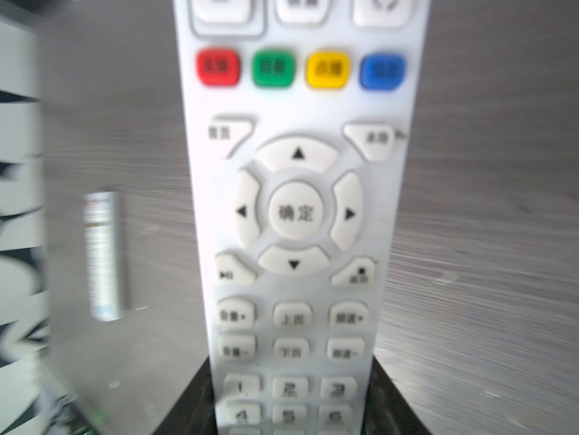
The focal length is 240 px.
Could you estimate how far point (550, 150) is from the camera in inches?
5.46

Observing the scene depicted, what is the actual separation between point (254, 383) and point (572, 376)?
0.187 metres

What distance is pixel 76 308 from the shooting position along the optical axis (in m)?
0.486

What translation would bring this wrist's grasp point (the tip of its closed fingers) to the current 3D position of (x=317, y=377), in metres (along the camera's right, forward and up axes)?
(0.009, -0.024, 0.009)

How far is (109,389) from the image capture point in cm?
43.2

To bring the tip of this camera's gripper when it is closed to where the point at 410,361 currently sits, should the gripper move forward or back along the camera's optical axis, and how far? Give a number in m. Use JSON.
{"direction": "forward", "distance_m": 0.088}

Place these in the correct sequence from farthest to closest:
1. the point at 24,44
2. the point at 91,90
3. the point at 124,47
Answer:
the point at 24,44 → the point at 91,90 → the point at 124,47

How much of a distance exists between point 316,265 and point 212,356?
0.040m

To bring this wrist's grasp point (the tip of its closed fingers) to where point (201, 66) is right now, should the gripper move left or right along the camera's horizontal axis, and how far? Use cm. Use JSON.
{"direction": "left", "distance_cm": 1.7}

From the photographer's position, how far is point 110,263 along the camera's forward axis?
36.9 cm

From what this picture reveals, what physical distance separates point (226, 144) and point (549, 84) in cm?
19.0

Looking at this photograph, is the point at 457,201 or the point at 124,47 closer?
the point at 457,201

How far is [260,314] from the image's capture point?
65mm

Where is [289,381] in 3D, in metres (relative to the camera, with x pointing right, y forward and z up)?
(0.000, 0.070, -0.044)

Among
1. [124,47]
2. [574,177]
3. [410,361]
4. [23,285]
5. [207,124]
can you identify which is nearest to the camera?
[207,124]

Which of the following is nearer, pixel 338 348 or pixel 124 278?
pixel 338 348

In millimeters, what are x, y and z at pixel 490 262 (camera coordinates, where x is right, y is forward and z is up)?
(127, 154, -27)

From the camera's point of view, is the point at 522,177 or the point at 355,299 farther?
the point at 522,177

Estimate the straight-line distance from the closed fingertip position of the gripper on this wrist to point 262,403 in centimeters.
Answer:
2.3

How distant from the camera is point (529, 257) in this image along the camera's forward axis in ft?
0.470

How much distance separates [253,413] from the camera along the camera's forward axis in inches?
2.86

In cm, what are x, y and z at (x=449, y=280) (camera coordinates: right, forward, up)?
(11.0, 16.7, -4.1)

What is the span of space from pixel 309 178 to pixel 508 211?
16.0cm

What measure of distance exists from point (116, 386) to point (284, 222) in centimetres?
54.2

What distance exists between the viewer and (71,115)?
1.489 feet

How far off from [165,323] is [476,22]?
1.399ft

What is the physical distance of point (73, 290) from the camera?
49.1 cm
